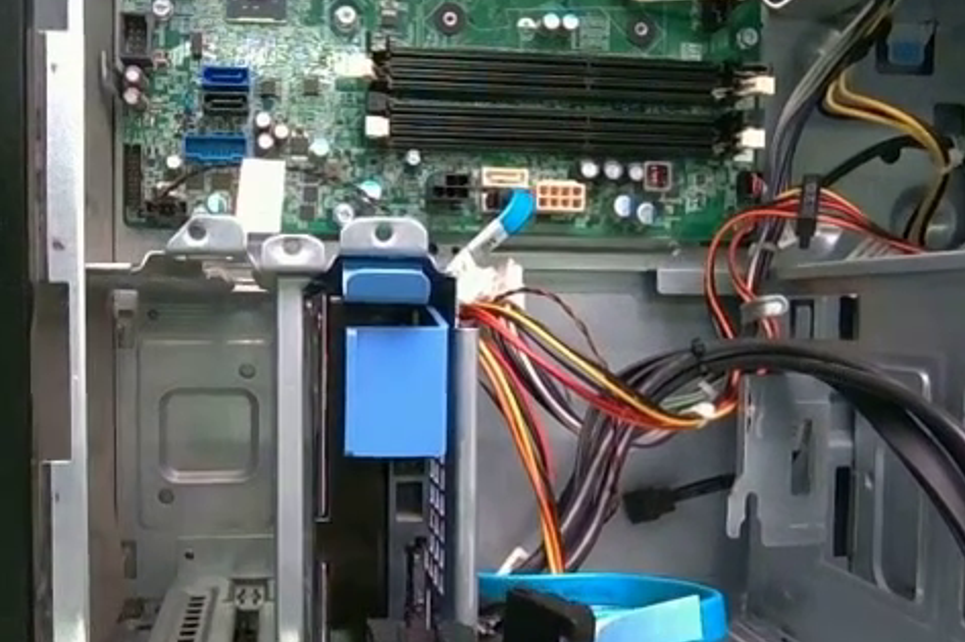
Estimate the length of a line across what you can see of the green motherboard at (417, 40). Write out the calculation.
Real size ≈ 24.6 cm
Edges: (119, 40), (759, 40)
Apparent size = 759 - 119 = 640 px
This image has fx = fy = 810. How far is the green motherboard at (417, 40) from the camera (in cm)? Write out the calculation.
Distance from the camera = focal length * real size / apparent size = 810 * 24.6 / 640 = 31.1 cm
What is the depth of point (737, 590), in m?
0.340
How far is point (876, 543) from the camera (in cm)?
31.6
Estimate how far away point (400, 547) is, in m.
0.169
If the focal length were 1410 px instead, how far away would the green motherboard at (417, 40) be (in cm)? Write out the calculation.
Distance from the camera = focal length * real size / apparent size = 1410 * 24.6 / 640 = 54.2 cm
